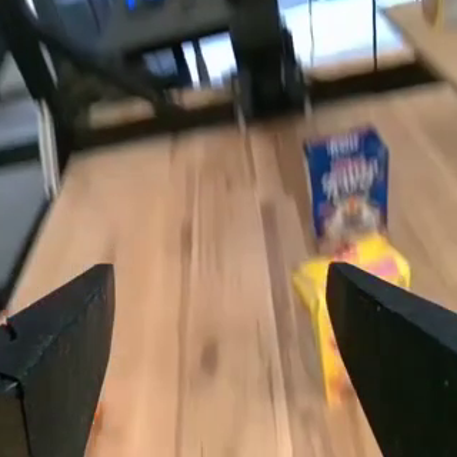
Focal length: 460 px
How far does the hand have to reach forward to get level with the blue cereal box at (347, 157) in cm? 32 cm
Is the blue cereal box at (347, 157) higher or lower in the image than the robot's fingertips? higher
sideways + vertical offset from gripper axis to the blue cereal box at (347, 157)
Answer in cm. right 14 cm, down 6 cm
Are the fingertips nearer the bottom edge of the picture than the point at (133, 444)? no
